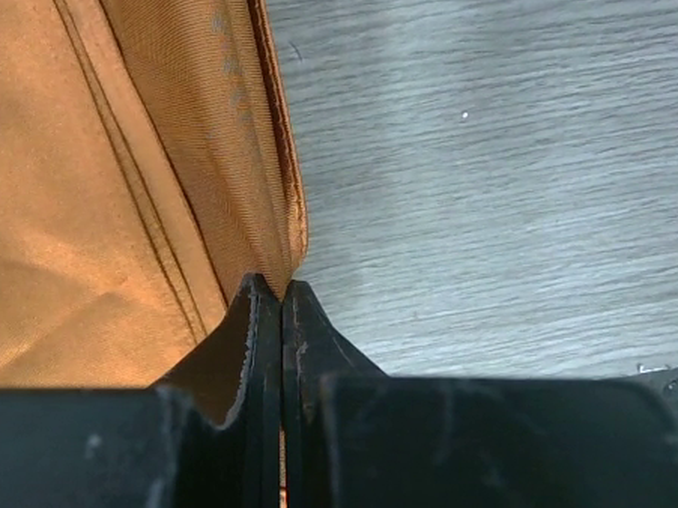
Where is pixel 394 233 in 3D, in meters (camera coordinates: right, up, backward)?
(0.018, 0.007, -0.199)

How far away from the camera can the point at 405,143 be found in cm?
18.7

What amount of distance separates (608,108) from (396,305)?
9.3 centimetres

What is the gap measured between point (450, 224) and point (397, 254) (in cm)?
2.0

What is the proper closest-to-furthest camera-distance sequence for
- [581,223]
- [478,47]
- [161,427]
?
1. [161,427]
2. [478,47]
3. [581,223]

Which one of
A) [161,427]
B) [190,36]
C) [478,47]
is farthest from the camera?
[478,47]

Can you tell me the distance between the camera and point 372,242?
19.9 centimetres

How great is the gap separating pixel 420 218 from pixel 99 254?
104mm

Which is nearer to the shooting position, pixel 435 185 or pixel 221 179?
pixel 221 179

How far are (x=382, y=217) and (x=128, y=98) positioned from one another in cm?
8.8

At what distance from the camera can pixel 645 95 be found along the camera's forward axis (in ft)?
0.63

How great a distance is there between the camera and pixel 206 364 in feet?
0.30

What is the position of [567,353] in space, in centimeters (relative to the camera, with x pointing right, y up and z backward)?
(8.3, -3.6, -22.4)

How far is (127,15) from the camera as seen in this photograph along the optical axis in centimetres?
15.5

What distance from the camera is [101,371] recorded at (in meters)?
0.20

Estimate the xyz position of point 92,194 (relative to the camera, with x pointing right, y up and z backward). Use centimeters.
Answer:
(-7.5, 1.8, -17.2)

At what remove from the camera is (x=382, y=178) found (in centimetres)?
19.1

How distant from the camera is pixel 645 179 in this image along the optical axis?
7.94 inches

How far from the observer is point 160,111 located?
0.539 feet

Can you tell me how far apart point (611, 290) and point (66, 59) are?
194 millimetres

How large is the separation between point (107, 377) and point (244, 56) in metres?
0.12

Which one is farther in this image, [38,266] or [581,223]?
[581,223]
